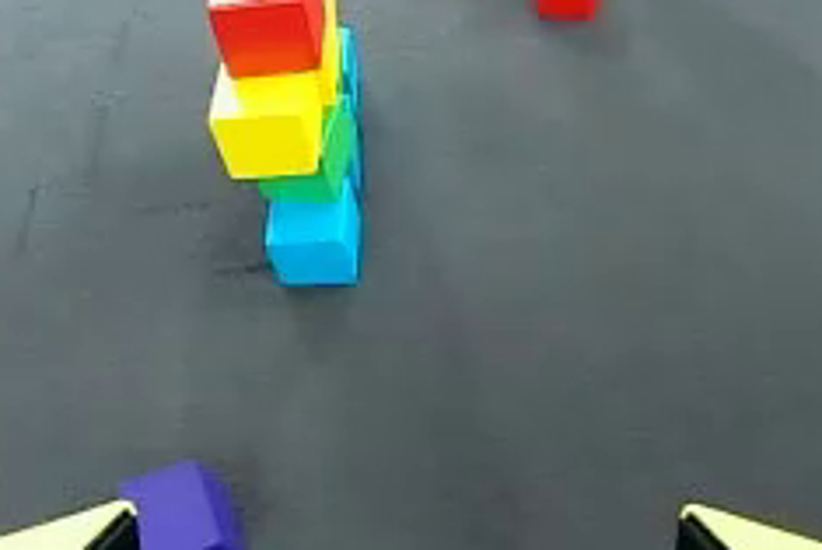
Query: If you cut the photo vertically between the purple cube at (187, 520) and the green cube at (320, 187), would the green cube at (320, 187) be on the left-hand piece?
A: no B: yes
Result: A: no
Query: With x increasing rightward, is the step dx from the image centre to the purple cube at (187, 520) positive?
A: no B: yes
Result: A: no
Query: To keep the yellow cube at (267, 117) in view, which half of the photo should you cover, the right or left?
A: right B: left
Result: A: right
